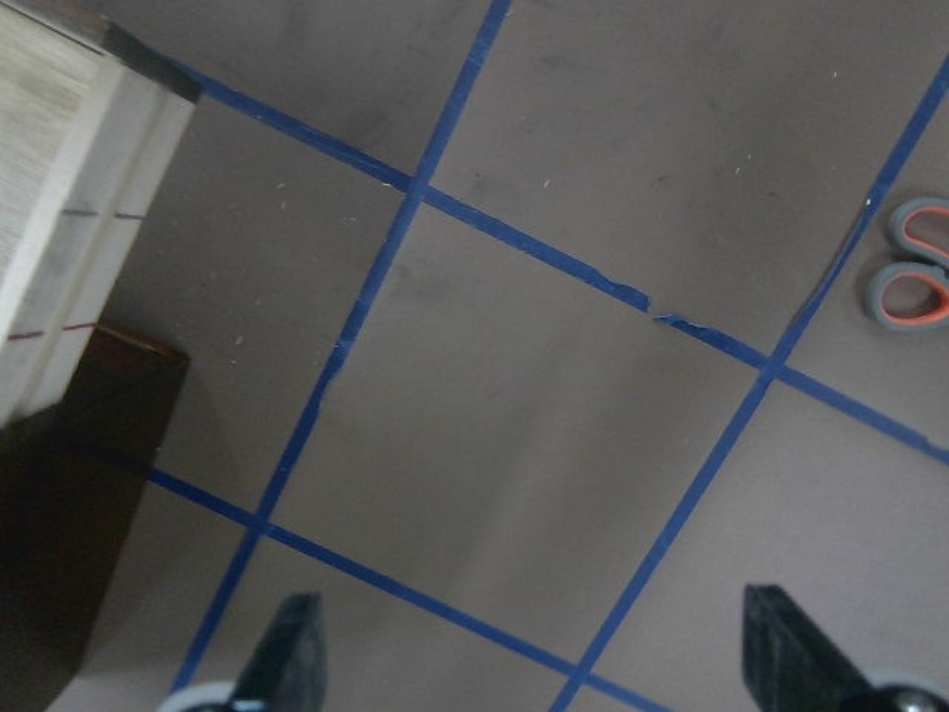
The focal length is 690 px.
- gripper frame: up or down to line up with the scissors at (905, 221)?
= up
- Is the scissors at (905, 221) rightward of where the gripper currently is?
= yes
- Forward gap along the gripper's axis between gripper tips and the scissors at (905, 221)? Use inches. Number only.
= 9.5
